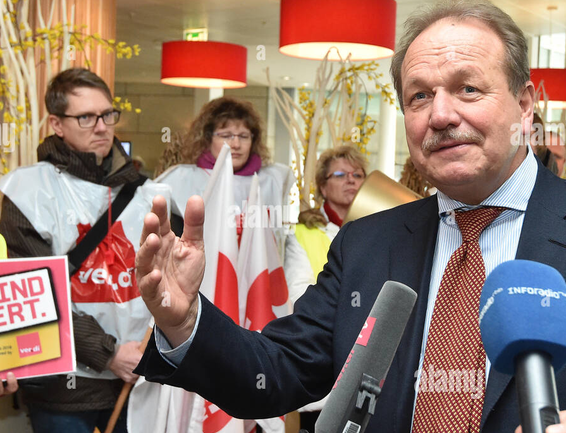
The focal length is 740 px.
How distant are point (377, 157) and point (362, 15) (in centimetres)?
1072

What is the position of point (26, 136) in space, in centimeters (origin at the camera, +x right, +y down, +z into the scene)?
(-112, -35, 323)

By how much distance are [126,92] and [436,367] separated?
612 inches

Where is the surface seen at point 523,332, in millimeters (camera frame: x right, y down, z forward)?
(188, 91, 585)

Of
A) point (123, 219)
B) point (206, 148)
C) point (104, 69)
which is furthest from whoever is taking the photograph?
point (104, 69)

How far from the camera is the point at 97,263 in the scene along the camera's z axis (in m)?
2.38

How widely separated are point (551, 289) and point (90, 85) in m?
2.19

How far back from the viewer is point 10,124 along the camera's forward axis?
3.20 metres

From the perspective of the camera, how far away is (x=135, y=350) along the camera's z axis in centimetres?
232

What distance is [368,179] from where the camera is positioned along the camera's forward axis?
8.51 feet

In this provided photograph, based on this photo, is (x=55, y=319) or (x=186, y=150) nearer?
(x=55, y=319)

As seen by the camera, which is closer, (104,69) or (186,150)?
(186,150)

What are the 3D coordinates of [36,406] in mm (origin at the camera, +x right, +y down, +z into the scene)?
(-782, 601, 2317)

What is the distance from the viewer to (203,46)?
6.61 meters

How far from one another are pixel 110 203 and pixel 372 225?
4.22ft

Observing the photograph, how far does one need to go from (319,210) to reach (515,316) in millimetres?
2854

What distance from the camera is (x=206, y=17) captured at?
10307mm

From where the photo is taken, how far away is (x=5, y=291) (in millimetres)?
2031

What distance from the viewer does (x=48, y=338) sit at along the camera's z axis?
207cm

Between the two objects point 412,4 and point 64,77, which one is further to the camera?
point 412,4

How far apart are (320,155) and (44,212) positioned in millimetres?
1662

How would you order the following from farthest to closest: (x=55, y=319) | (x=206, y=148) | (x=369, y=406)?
(x=206, y=148), (x=55, y=319), (x=369, y=406)

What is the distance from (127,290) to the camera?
2.44m
